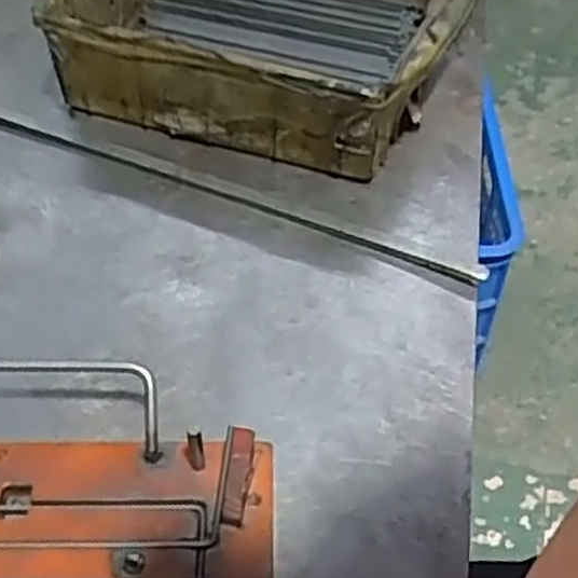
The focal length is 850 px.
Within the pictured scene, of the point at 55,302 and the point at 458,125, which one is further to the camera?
the point at 458,125

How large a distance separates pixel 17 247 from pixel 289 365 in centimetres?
18.5

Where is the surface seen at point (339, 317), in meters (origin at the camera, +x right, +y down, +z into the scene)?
(0.029, 0.016, 0.485)

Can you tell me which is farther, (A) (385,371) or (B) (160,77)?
(B) (160,77)

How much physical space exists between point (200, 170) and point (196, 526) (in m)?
0.246

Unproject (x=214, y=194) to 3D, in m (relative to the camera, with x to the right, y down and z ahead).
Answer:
(-0.048, -0.060, 0.542)

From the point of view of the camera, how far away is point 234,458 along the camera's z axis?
15.38 inches

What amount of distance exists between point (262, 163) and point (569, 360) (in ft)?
2.866

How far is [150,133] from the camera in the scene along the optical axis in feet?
1.898

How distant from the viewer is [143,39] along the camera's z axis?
0.529 metres

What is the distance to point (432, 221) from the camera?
53.5 centimetres

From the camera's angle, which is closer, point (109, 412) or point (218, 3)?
point (109, 412)

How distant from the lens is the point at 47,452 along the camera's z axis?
41.6 cm

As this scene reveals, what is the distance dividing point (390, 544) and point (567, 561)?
0.102 meters

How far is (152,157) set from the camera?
1.846 feet

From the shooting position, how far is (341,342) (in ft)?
1.548

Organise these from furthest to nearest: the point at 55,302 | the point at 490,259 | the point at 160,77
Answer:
1. the point at 490,259
2. the point at 160,77
3. the point at 55,302

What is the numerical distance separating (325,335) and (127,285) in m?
0.121

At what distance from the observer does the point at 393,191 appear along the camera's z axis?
542mm

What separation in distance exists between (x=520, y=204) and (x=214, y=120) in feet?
3.235

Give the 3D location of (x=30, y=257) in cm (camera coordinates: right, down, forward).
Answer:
(-15.6, -1.9, 51.1)

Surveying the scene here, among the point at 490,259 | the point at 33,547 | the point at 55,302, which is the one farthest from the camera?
the point at 490,259

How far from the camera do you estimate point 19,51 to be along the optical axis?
626 millimetres
